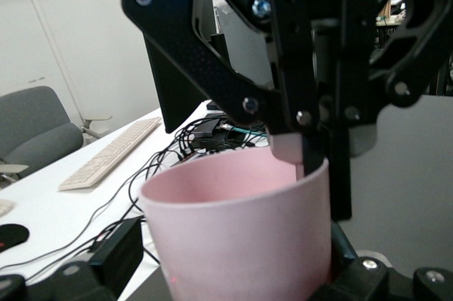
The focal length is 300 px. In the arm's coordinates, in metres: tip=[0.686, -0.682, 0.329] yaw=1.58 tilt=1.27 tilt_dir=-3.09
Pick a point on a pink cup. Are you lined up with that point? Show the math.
Pink cup: at (240, 229)
Where the gripper would land if lowered vertically: (231, 235)
Offset right in the picture ≈ 0.016 m
Offset up in the picture ≈ -0.056 m
Picture right, in the arm's axes = (cos(yaw), sin(yaw)) = (cos(1.58), sin(1.58)) = (-0.009, 1.000)
Picture up, in the arm's axes = (-sin(yaw), cos(yaw)) = (-1.000, -0.009)
Move = offset right × picture right + offset up × picture up = 0.016 × (-0.009, 1.000) + (-0.056) × (-1.000, -0.009) = (0.056, 0.017) m
Target = tip + move = (0.686, -0.682) + (0.056, 0.017) = (0.742, -0.665) m
Distance to move = √(0.056² + 0.017²) = 0.059 m
Lined up (within 0.02 m)? 0.059 ≥ 0.02, so no
